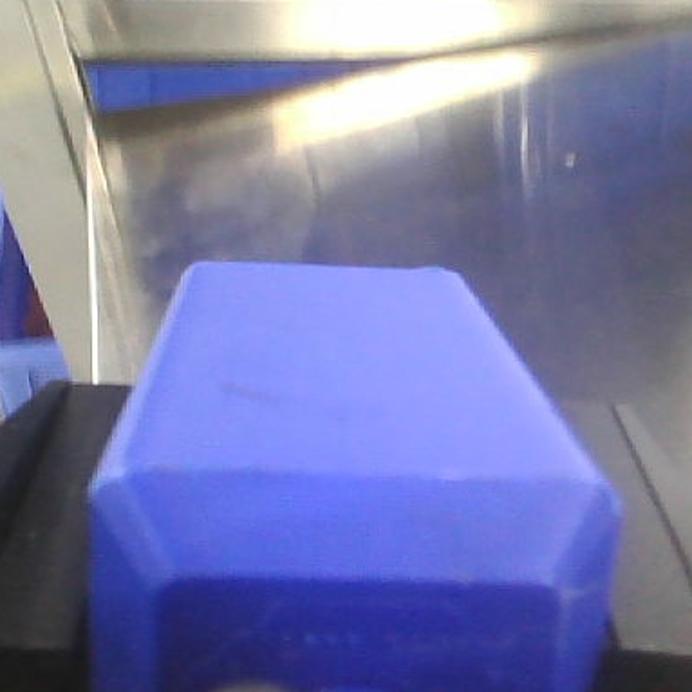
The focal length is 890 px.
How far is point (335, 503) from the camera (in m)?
0.071
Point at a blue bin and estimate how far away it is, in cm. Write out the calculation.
Pixel: (344, 495)
Edges: (91, 501), (617, 501)
Span in the image = 617 - 91 = 526 px
Physical span: about 4.1 cm
Distance from the camera = focal length * physical span / span in the image = 890 * 4.1 / 526 = 6.9 cm
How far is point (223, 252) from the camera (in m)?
0.438
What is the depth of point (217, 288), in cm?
11.8
